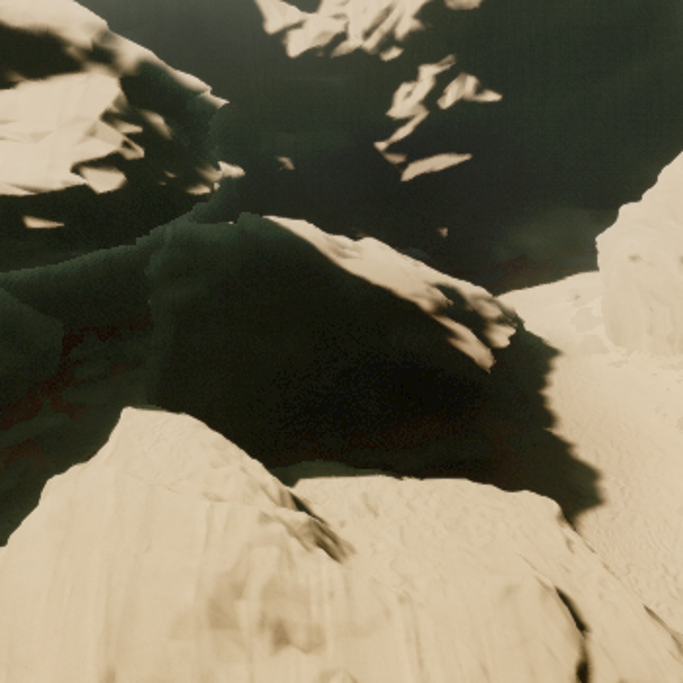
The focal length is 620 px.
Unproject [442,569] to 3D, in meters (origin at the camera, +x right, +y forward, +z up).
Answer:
(2.12, 13.26, -4.70)

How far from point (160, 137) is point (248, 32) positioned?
44838mm

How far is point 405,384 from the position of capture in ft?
98.9

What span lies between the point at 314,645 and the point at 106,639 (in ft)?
11.3

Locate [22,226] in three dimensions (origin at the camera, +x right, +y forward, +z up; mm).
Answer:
(-8892, 17344, 3250)

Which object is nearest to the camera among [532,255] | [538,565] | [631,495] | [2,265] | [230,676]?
[230,676]

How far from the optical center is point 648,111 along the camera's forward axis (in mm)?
65074

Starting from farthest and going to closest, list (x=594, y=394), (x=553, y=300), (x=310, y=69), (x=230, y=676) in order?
(x=310, y=69) → (x=553, y=300) → (x=594, y=394) → (x=230, y=676)

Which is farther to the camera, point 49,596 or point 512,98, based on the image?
point 512,98

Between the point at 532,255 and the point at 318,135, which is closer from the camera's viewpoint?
the point at 318,135

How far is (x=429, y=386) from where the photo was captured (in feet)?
98.1

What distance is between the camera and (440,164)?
5998 centimetres

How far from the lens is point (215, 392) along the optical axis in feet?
93.9

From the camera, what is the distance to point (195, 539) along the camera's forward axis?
469 inches

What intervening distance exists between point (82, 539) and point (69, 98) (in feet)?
49.0

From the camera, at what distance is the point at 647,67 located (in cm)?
6412

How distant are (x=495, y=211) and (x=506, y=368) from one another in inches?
1285

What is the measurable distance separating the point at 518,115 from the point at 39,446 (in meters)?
51.3

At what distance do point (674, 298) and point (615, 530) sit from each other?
1587 cm

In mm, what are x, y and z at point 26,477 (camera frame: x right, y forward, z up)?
(-14923, 30195, -6359)

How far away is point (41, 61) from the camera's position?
69.0ft

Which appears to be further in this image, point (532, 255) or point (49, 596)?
point (532, 255)

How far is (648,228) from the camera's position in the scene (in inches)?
1465
